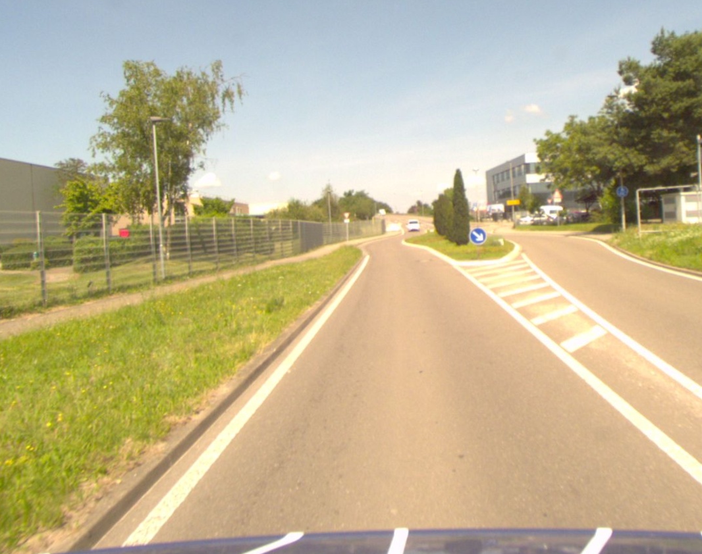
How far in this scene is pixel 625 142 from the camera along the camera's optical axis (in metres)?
32.4

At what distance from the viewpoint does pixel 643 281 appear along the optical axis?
12960 millimetres

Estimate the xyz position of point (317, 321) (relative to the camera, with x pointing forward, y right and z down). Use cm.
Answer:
(1082, -54, 76)

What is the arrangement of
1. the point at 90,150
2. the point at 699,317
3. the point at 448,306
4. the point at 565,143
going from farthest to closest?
1. the point at 565,143
2. the point at 90,150
3. the point at 448,306
4. the point at 699,317

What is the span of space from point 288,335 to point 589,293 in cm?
640

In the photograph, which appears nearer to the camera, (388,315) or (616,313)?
(616,313)

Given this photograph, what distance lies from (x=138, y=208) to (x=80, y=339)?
17.1 m

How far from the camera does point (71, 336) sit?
31.4 feet

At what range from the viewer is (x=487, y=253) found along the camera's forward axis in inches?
977

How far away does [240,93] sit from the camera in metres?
25.6

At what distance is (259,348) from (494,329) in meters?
3.41

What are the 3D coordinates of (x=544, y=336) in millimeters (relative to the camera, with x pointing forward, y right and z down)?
(8084, 2684, 807)

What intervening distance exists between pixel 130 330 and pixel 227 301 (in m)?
3.58

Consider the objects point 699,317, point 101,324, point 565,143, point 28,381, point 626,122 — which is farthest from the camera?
point 565,143

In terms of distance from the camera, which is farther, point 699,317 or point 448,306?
point 448,306

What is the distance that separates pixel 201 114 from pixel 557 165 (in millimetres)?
43228

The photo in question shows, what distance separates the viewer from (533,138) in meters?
58.7

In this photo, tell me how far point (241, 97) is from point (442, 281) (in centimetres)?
1426

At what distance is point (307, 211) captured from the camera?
237 ft

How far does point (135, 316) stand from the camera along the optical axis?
11160 mm

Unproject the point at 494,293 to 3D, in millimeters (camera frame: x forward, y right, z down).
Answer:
(12841, 3174, 335)

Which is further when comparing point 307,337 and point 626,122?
point 626,122

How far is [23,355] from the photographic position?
8.32 metres
